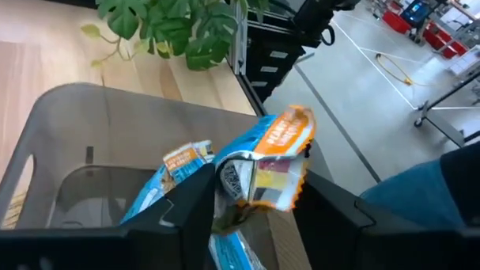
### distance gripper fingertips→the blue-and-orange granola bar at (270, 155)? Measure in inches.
1.5 in

